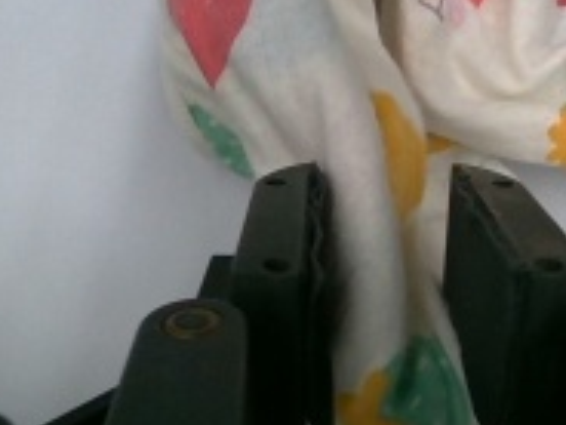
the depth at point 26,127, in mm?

approx. 200mm

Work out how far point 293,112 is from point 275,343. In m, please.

approx. 0.052m

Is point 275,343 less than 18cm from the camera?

yes

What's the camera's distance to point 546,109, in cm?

approx. 14.8cm

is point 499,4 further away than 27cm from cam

no

